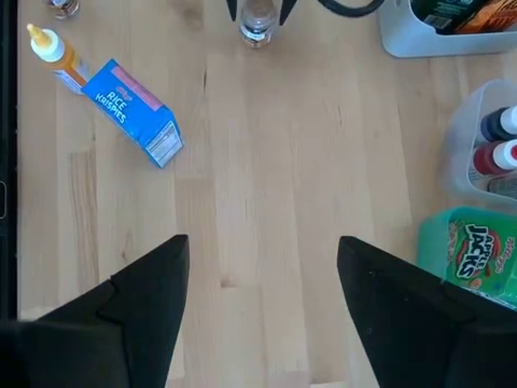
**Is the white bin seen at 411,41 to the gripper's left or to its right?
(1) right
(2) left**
(1)

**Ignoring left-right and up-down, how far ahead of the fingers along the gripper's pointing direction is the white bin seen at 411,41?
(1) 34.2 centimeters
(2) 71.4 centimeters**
(1)

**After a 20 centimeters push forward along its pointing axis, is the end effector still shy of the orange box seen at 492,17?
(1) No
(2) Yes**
(2)

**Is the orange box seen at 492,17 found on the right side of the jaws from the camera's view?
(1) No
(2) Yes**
(2)

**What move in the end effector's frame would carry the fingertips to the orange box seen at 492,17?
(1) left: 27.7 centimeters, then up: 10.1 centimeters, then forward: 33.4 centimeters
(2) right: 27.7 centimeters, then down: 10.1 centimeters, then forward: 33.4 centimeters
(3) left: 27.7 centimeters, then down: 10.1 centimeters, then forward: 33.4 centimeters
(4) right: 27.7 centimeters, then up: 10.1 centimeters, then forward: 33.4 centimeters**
(4)

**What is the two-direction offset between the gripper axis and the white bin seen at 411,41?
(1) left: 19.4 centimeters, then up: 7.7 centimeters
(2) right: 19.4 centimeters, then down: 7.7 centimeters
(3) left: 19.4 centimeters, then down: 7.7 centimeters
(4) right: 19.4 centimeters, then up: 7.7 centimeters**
(4)

